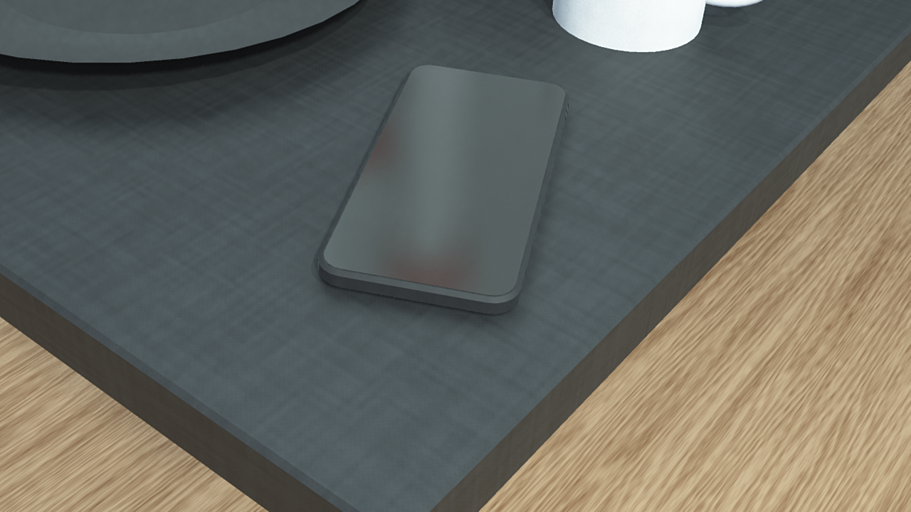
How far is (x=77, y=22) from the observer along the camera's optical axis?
517 millimetres

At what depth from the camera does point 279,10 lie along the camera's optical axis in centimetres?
52.4

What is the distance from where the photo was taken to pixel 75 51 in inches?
18.61

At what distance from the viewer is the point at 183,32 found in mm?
511

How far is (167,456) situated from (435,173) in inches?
33.43

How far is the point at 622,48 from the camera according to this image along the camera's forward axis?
53.0 centimetres

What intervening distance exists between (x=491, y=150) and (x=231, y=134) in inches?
4.22

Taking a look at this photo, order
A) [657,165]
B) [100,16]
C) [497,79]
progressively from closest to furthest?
[657,165]
[497,79]
[100,16]

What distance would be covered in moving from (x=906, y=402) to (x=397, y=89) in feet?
3.32

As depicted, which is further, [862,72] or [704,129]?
[862,72]

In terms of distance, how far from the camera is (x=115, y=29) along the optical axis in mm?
514

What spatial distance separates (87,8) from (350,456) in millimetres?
299

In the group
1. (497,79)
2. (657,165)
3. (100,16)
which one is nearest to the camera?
(657,165)

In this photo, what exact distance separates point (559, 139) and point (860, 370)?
3.299 ft

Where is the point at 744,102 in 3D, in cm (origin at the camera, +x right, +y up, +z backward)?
(12.9, 6.8, -50.0)

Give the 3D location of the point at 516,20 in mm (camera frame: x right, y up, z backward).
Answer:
(30, 116, -549)

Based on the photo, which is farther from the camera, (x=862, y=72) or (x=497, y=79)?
(x=862, y=72)

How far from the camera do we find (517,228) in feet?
1.33

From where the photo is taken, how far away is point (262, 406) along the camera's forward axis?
345 millimetres

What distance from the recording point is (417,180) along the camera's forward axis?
16.80 inches

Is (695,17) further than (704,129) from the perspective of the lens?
Yes

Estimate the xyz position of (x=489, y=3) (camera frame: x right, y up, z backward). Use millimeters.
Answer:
(17, 127, -562)

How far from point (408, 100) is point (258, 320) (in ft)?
0.45
